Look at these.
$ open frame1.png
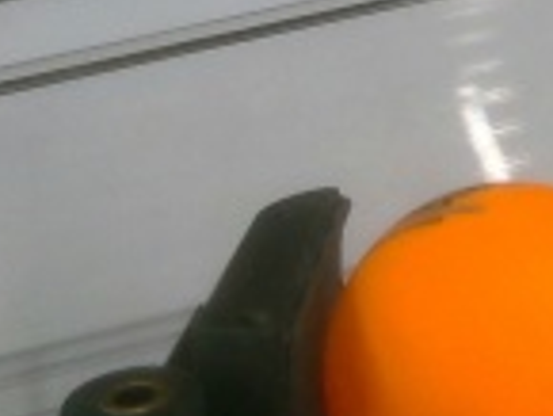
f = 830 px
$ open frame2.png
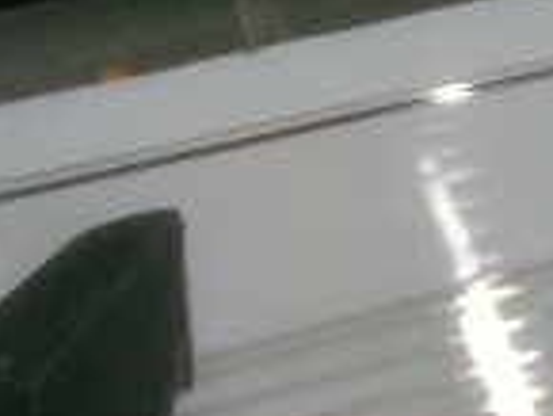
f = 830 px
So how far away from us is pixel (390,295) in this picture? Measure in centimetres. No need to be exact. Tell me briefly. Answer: Pixel (390,295) sits 22 centimetres from the camera.
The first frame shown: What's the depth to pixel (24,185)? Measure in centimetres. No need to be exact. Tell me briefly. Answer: The range from the camera to pixel (24,185) is 21 centimetres.
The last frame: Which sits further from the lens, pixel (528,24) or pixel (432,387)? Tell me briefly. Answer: Between pixel (432,387) and pixel (528,24), the greater distance from the camera belongs to pixel (528,24).
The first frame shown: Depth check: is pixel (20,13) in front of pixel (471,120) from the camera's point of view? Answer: No.
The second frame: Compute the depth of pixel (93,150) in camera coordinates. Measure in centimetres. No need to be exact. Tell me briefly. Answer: Pixel (93,150) appears at a camera distance of 28 centimetres.
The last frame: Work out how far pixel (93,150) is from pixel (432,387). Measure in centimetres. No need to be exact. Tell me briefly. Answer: The distance separating pixel (93,150) and pixel (432,387) is roughly 14 centimetres.
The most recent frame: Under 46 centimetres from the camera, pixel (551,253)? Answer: Yes.
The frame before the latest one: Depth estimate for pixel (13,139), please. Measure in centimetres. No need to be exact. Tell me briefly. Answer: Along the camera's viewing axis, pixel (13,139) is 22 centimetres out.
